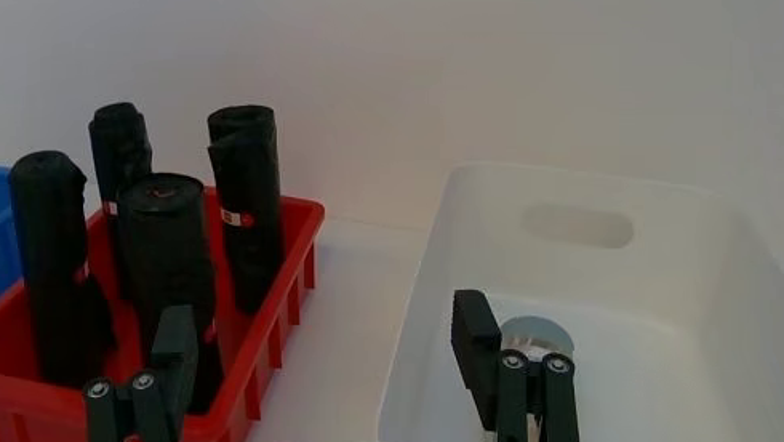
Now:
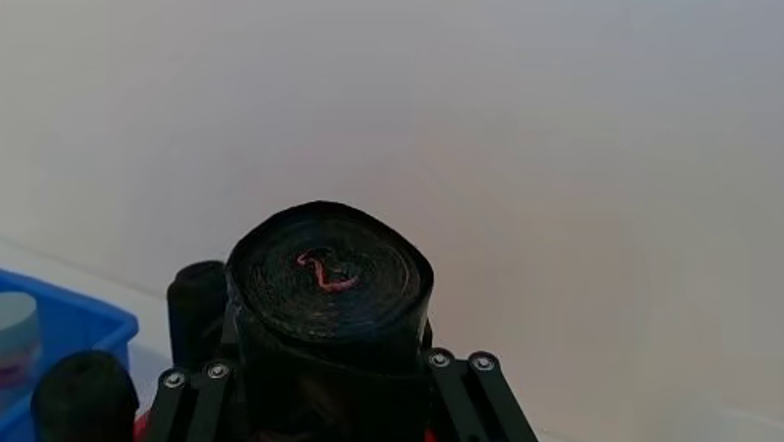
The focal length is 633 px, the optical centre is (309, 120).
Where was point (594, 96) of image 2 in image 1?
out of view
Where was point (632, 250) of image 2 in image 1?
[425, 79]
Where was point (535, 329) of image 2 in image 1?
[365, 149]
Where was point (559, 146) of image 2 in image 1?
[371, 8]
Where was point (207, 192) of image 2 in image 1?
[100, 80]
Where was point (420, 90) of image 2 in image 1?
out of view
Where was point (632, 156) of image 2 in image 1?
[419, 10]
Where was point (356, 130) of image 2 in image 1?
[222, 12]
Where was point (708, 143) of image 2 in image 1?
out of view
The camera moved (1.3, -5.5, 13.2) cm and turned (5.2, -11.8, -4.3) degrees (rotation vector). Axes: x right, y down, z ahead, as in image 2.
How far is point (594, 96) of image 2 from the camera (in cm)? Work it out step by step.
In image 1: out of view, so can't triangulate
Depth by eye ~ 37.2 cm
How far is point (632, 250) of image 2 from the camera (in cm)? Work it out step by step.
In image 1: (425, 79)
Lens distortion: small
Without the rotation = (425, 79) rotated by (-5.2, 11.8, 4.3) degrees = (568, 150)
Parallax in y = 150 - 250 = -100 px
Pixels from centre = 150 - 120 = 30 px
Depth = (focal length * move down - pixels from centre * move ahead) / parallax = (633 * (-5.5) - 30 * 13.2) / (-100) = (-3481.5 - 396) / (-100) = -3877.5 / (-100) = 38.8 cm
